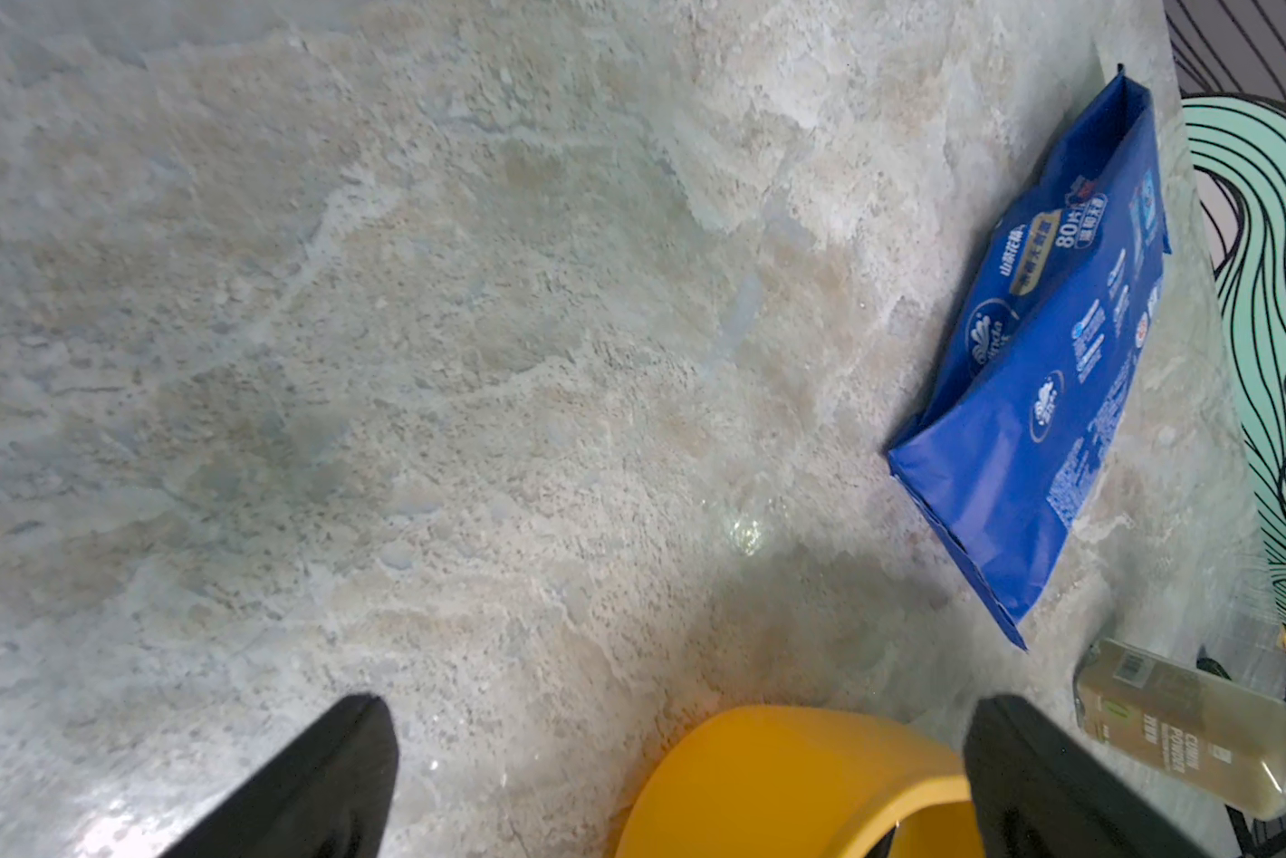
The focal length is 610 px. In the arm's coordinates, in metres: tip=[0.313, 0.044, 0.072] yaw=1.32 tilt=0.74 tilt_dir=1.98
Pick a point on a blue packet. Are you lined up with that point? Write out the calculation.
Blue packet: at (996, 459)
Spot straight below the gripper: (522, 593)
Offset right in the picture ≈ 0.177 m
Offset up in the picture ≈ 0.017 m
Picture right, in the arm's axes = (cos(yaw), sin(yaw)) = (cos(1.32), sin(1.32)) = (0.248, 0.969)
Picture up, in the arm's axes = (-sin(yaw), cos(yaw)) = (-0.969, 0.248)
Move = offset right × picture right + offset up × picture up = 0.177 × (0.248, 0.969) + 0.017 × (-0.969, 0.248) = (0.027, 0.176) m
New position = tip + move = (0.313, 0.044) + (0.027, 0.176) = (0.340, 0.220) m
Length of the move = √(0.027² + 0.176²) = 0.178 m
Lined up (within 0.02 m)? 0.178 ≥ 0.02, so no
